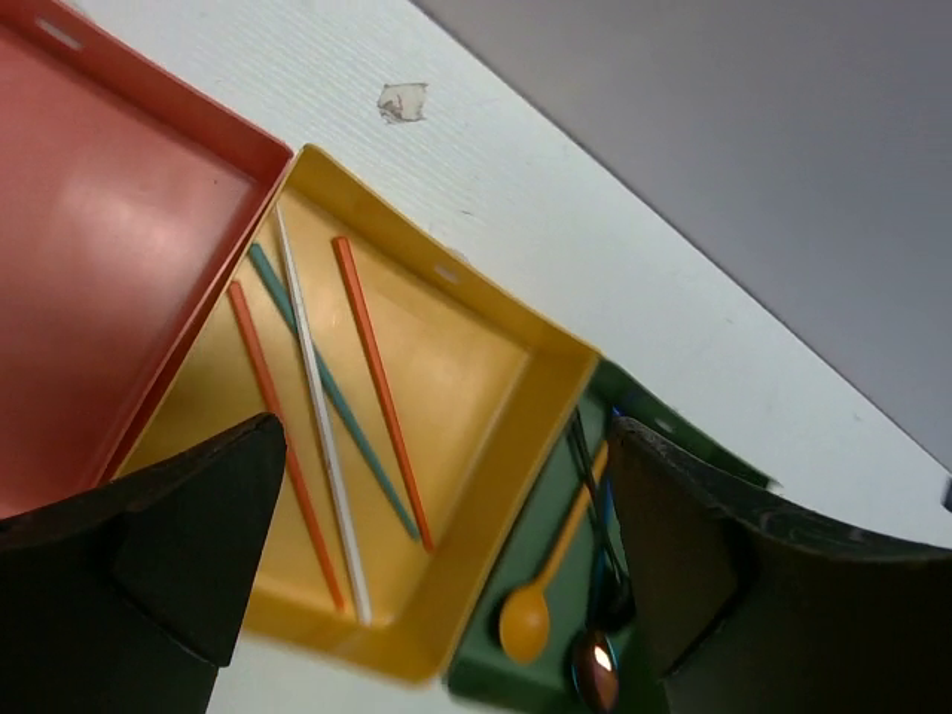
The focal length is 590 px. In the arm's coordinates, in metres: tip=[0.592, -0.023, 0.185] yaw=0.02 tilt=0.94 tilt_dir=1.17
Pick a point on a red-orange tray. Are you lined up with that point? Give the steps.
Red-orange tray: at (104, 223)
Spot straight below the gripper: (289, 378)
Error right in the image ≈ -0.083 m
Error up in the image ≈ 0.074 m
Image right, in the arm's axes = (cos(yaw), sin(yaw)) = (cos(0.02), sin(0.02)) = (1.000, 0.020)
Image up, in the arm's axes = (-sin(yaw), cos(yaw)) = (-0.020, 1.000)
Move = error right × image right + error up × image up = -0.083 × (1.000, 0.020) + 0.074 × (-0.020, 1.000) = (-0.084, 0.072) m
Target = tip + move = (0.592, -0.023) + (-0.084, 0.072) = (0.508, 0.049) m
Distance to move = √((-0.084)² + 0.072²) = 0.111 m
Lined up (within 0.02 m)? 0.111 ≥ 0.02, so no
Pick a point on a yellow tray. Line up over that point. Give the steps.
Yellow tray: at (521, 476)
Spot straight below the gripper: (289, 378)
Error right in the image ≈ 0.113 m
Error up in the image ≈ -0.054 m
Image right, in the arm's axes = (cos(yaw), sin(yaw)) = (cos(0.02), sin(0.02)) = (1.000, 0.020)
Image up, in the arm's axes = (-sin(yaw), cos(yaw)) = (-0.020, 1.000)
Move = error right × image right + error up × image up = 0.113 × (1.000, 0.020) + (-0.054) × (-0.020, 1.000) = (0.114, -0.052) m
Target = tip + move = (0.592, -0.023) + (0.114, -0.052) = (0.706, -0.075) m
Distance to move = √(0.114² + (-0.052)²) = 0.125 m
Already lined up (within 0.02 m)? 0.125 ≥ 0.02, so no
